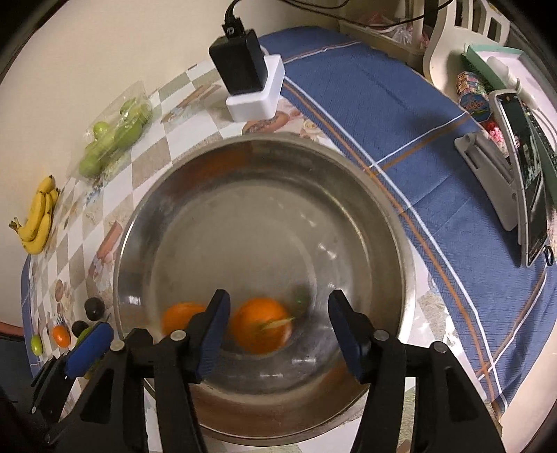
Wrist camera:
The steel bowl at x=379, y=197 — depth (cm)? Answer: 12 centimeters.
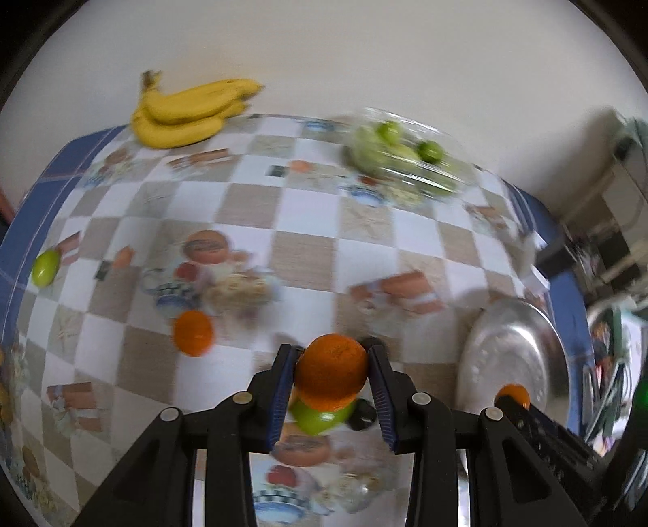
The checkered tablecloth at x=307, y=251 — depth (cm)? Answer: 25 centimeters.
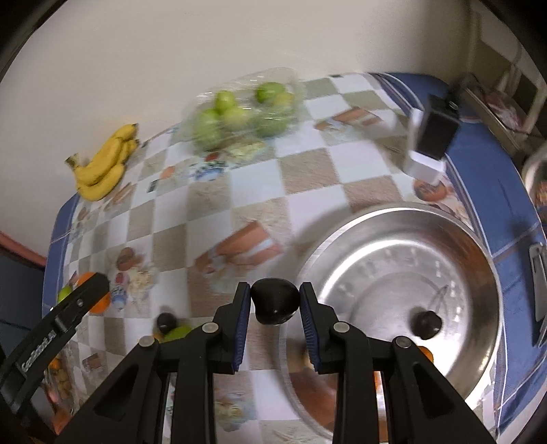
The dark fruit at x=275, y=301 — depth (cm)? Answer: 11 centimeters.
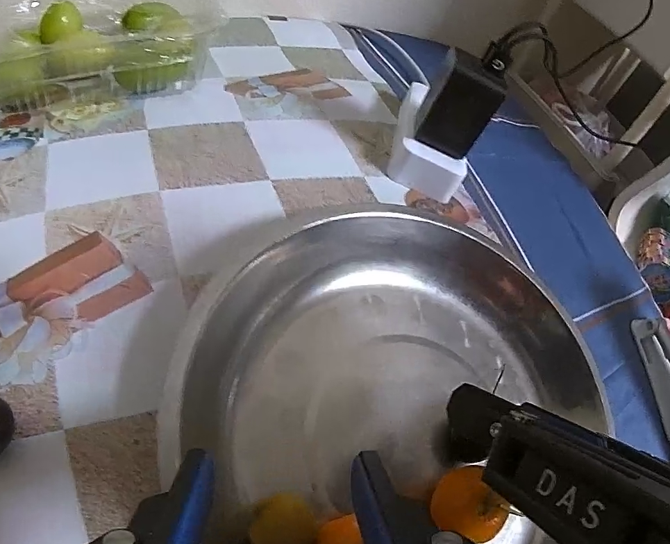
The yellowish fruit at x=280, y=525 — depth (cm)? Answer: 13 centimeters.
